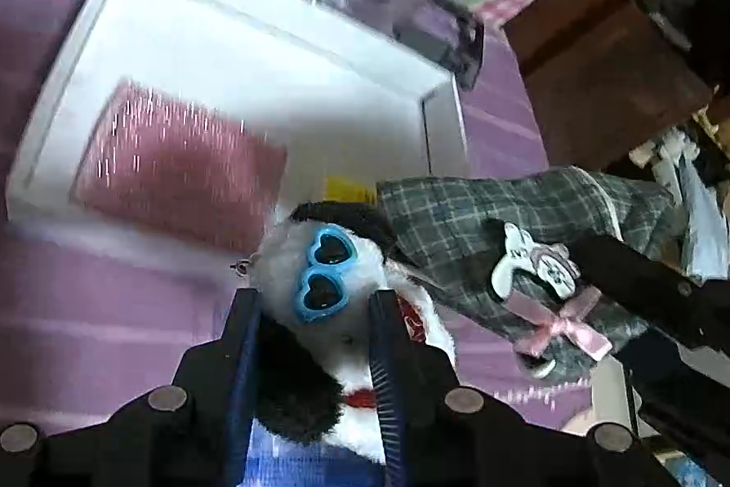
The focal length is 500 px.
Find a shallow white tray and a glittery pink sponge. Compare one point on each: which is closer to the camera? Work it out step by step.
Shallow white tray: pixel (172, 19), depth ≈ 31.0 cm
Glittery pink sponge: pixel (172, 167), depth ≈ 24.5 cm
Depths: 24.5 < 31.0
Closer to the camera: glittery pink sponge
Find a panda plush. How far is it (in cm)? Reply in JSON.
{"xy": [318, 266], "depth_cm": 11.5}
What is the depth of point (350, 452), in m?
0.233
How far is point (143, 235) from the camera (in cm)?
20.1
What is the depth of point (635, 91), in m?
0.667
